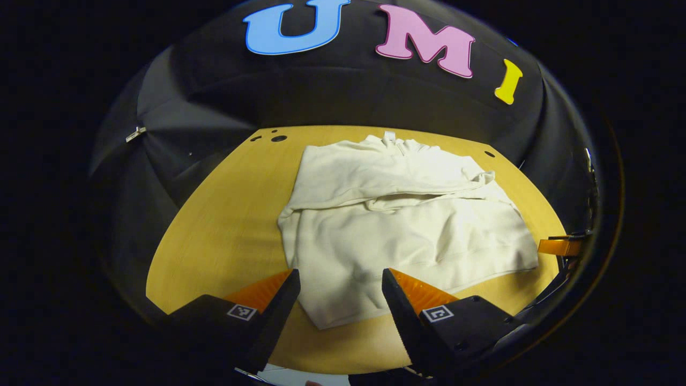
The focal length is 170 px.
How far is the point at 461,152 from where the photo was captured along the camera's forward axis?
1.617 ft

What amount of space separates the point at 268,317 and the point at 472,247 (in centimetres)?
26.4

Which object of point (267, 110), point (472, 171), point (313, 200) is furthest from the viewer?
point (267, 110)

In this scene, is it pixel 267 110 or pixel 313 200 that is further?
pixel 267 110

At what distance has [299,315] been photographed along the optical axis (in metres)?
0.144

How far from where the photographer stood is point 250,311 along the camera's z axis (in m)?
0.060

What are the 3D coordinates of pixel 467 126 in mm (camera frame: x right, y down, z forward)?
(541, -351, 544)

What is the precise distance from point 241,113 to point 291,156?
34.3cm

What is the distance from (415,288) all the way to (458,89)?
711 mm

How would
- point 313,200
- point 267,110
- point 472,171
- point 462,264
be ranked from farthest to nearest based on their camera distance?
point 267,110
point 472,171
point 313,200
point 462,264

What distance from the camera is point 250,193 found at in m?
0.299

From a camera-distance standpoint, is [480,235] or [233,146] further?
[233,146]

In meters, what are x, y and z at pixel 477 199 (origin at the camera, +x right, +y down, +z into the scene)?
(0.270, 0.005, 0.267)

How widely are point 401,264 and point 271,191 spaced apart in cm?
26.0

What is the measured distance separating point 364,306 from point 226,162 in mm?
507

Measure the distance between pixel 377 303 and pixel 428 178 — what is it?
0.280 metres

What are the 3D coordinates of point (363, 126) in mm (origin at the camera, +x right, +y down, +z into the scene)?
(75, -302, 593)

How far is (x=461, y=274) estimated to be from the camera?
0.536ft

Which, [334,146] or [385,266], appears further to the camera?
[334,146]

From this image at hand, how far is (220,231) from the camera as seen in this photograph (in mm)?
229

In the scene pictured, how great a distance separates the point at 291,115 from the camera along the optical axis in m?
0.536

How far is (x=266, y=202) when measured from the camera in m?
0.281

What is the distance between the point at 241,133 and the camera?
55.8 cm
